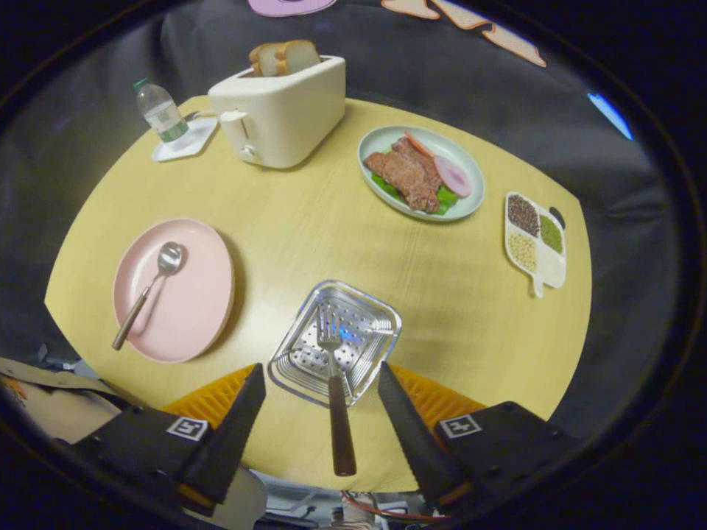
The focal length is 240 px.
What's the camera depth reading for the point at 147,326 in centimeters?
23.6 centimeters.
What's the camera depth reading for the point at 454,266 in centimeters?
30.3 centimeters.
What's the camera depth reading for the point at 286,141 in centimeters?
27.3 centimeters.
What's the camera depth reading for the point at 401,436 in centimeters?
8.4 centimeters.
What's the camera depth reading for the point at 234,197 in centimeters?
31.7 centimeters.
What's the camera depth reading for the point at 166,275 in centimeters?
26.3 centimeters.
